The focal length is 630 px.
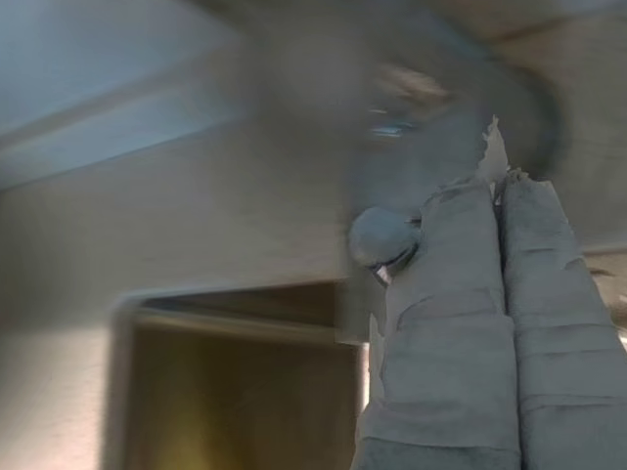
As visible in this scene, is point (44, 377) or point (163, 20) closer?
point (163, 20)

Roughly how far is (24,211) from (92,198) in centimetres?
8.7

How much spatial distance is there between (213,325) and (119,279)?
0.217 ft

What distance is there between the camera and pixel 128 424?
1.278 feet

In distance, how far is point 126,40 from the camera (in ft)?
0.998

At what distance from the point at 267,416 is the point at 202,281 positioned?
14.9 centimetres

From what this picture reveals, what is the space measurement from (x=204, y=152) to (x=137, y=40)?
0.077 meters

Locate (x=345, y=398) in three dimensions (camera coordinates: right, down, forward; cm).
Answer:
(2.7, 13.0, 50.7)

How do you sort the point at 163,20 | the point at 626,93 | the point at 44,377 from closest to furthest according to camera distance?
the point at 626,93
the point at 163,20
the point at 44,377

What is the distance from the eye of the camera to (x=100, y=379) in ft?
1.299

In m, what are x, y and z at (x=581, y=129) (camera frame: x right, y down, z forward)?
(0.098, -0.039, 0.218)

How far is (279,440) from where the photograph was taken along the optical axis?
0.462 meters

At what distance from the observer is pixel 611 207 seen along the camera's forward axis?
207 millimetres

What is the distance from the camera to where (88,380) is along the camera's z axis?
1.326 ft

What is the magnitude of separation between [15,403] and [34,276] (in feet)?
0.276

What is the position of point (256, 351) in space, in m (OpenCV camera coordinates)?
(-0.037, 0.081, 0.454)

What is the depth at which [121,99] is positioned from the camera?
0.355 m

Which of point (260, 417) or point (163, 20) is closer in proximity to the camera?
point (163, 20)

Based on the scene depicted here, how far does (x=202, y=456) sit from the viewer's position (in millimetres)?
422

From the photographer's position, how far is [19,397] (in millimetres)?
453

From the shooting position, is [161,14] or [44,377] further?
[44,377]

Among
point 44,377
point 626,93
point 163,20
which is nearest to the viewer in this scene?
point 626,93

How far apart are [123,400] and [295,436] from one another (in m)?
0.135
